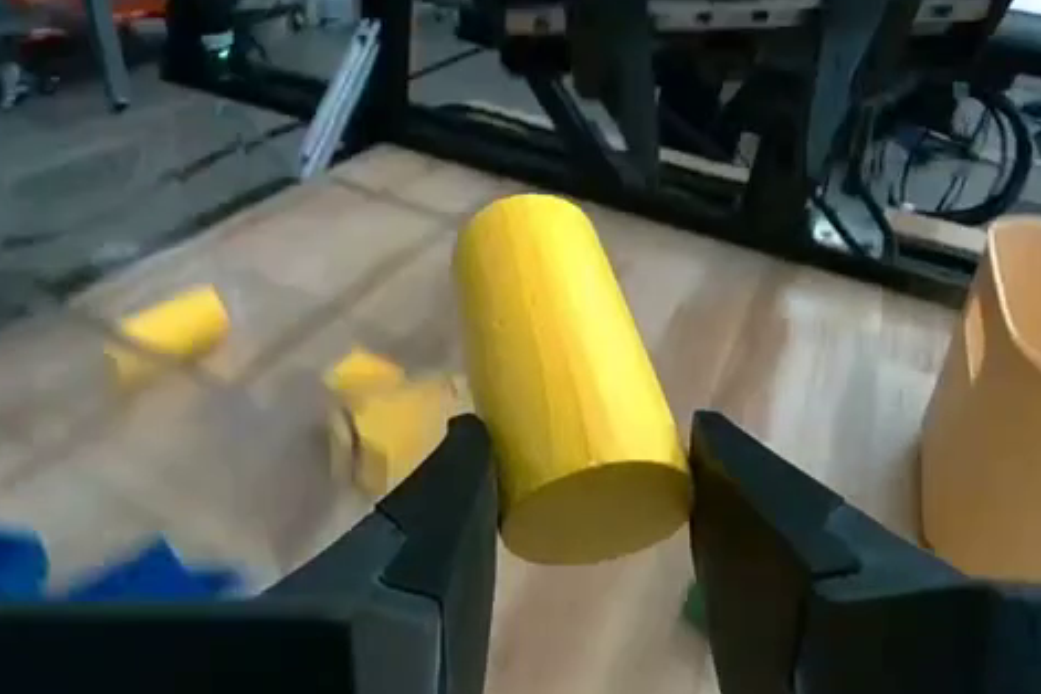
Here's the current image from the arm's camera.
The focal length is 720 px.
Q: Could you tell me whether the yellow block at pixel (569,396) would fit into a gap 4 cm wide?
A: yes
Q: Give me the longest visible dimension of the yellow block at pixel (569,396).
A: It's about 6.0 cm long.
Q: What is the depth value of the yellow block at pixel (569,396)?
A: The yellow block at pixel (569,396) sits about 9.3 cm away.
